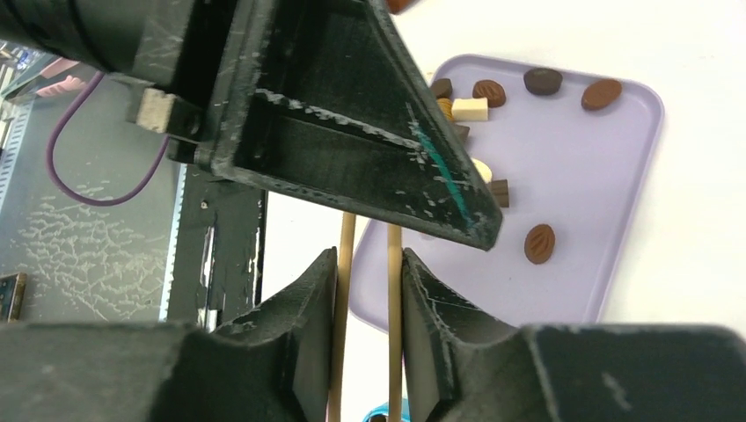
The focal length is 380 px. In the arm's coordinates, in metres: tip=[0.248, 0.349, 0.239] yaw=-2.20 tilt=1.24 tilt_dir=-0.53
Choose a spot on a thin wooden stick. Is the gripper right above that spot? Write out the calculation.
Thin wooden stick: pixel (395, 261)
Going straight down, the gripper lands at: (433, 307)
Gap right in the picture ~ 0.015 m (as if seen from straight overhead; perspective puts the point's pixel left of the landing spot)
Gap up in the picture ~ -0.007 m (as if seen from straight overhead; perspective puts the point's pixel above the landing spot)
Picture right, in the arm's axes = (cos(yaw), sin(yaw)) = (cos(-2.20), sin(-2.20)) = (-0.589, -0.808)
Picture up, in the arm's axes = (-sin(yaw), cos(yaw)) = (0.808, -0.589)
Move = gap right * picture right + gap up * picture up = 0.015 * (-0.589, -0.808) + (-0.007) * (0.808, -0.589) = (-0.014, -0.008) m
New position = tip + move = (0.248, 0.349) + (-0.014, -0.008) = (0.234, 0.341) m
Distance to move = sqrt((-0.014)**2 + (-0.008)**2) = 0.016 m
Lined up (within 0.02 m)? 0.016 < 0.02, so yes
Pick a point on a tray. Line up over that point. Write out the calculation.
Tray: pixel (568, 153)
Going straight down, the gripper lands at: (433, 307)
Gap right in the picture ~ 0.137 m
Gap up in the picture ~ 0.139 m
Picture right, in the arm's axes = (cos(yaw), sin(yaw)) = (cos(-2.20), sin(-2.20)) = (-0.589, -0.808)
Picture up, in the arm's axes = (-sin(yaw), cos(yaw)) = (0.808, -0.589)
Move = gap right * picture right + gap up * picture up = 0.137 * (-0.589, -0.808) + 0.139 * (0.808, -0.589) = (0.032, -0.193) m
New position = tip + move = (0.248, 0.349) + (0.032, -0.193) = (0.280, 0.156) m
Distance to move = sqrt(0.032**2 + (-0.193)**2) = 0.196 m
Lined up before the move (within 0.02 m)? 0.196 >= 0.02, so no
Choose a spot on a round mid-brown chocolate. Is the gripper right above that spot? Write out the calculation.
Round mid-brown chocolate: pixel (602, 92)
Going straight down, the gripper lands at: (433, 307)
Gap right in the picture ~ 0.172 m
Gap up in the picture ~ 0.191 m
Picture right, in the arm's axes = (cos(yaw), sin(yaw)) = (cos(-2.20), sin(-2.20)) = (-0.589, -0.808)
Picture up, in the arm's axes = (-sin(yaw), cos(yaw)) = (0.808, -0.589)
Move = gap right * picture right + gap up * picture up = 0.172 * (-0.589, -0.808) + 0.191 * (0.808, -0.589) = (0.053, -0.251) m
New position = tip + move = (0.248, 0.349) + (0.053, -0.251) = (0.301, 0.098) m
Distance to move = sqrt(0.053**2 + (-0.251)**2) = 0.257 m
Lined up (within 0.02 m)? 0.257 >= 0.02, so no
